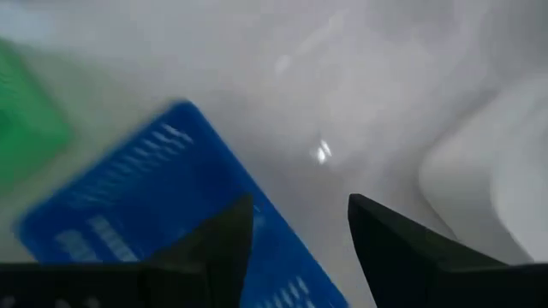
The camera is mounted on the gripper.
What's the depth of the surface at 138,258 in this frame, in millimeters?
That's 197 millimeters.
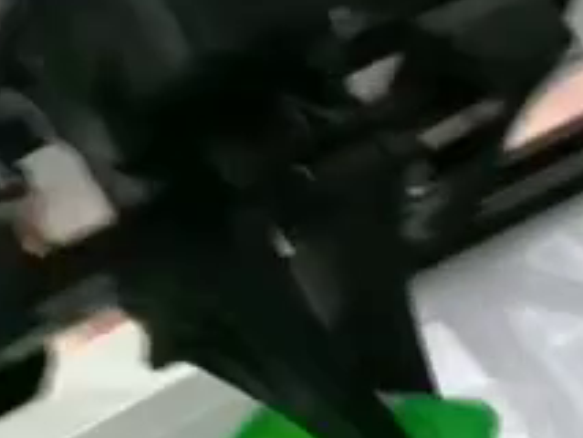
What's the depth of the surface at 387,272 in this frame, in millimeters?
That's 201 millimeters.
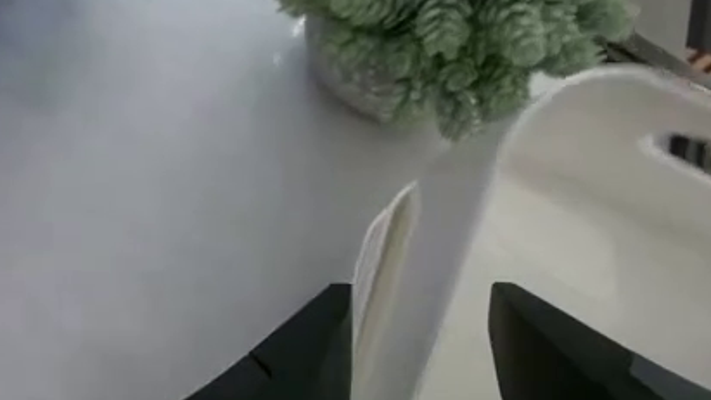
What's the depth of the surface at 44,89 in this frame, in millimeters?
That's 283 millimeters.
